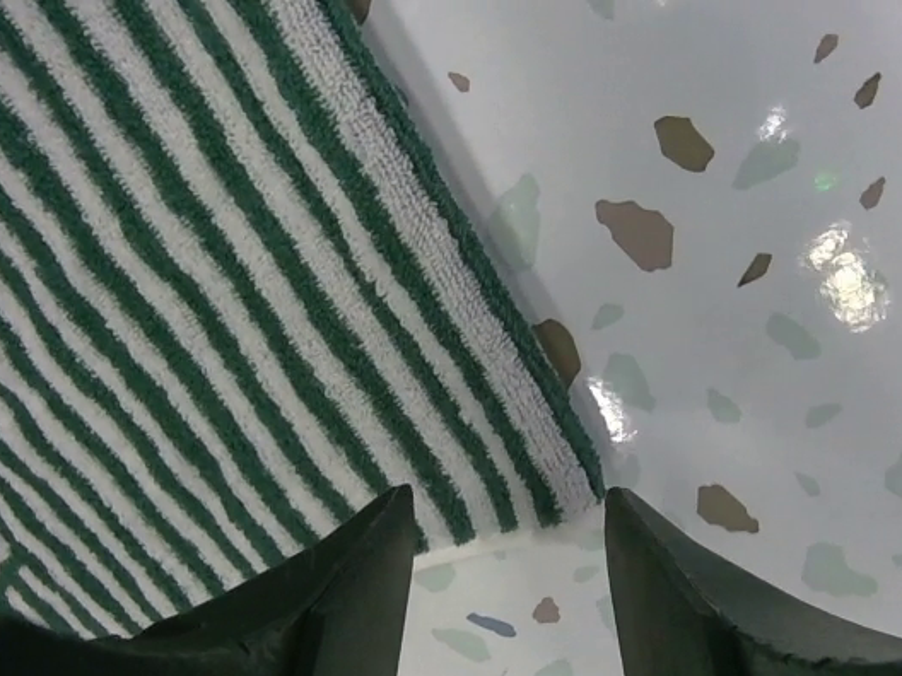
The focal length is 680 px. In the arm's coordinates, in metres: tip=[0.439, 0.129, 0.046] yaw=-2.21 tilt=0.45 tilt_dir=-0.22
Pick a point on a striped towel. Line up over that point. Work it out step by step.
Striped towel: at (236, 320)
Spot straight below the gripper: (530, 441)
Offset right in the image ≈ -0.081 m
Offset up in the image ≈ 0.026 m
Image right, in the arm's axes = (cos(yaw), sin(yaw)) = (cos(-2.21), sin(-2.21)) = (-0.597, -0.803)
Image up, in the arm's axes = (-sin(yaw), cos(yaw)) = (0.803, -0.597)
Move = offset right * image right + offset up * image up = -0.081 * (-0.597, -0.803) + 0.026 * (0.803, -0.597) = (0.069, 0.050) m
Goal = tip + move = (0.439, 0.129) + (0.069, 0.050) = (0.508, 0.179) m
Distance to move = sqrt(0.069^2 + 0.050^2) = 0.085 m
Lined up to begin with (within 0.02 m)? 0.085 >= 0.02, so no
